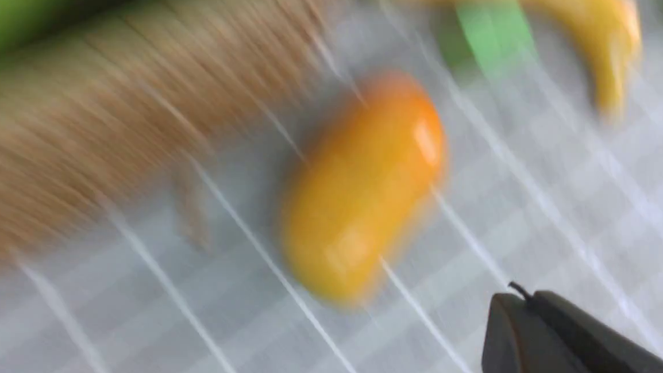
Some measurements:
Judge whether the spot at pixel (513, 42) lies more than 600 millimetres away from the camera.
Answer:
No.
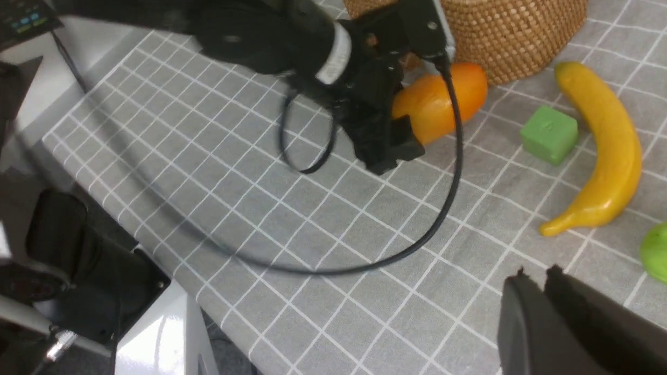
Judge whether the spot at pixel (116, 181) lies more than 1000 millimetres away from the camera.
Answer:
No.
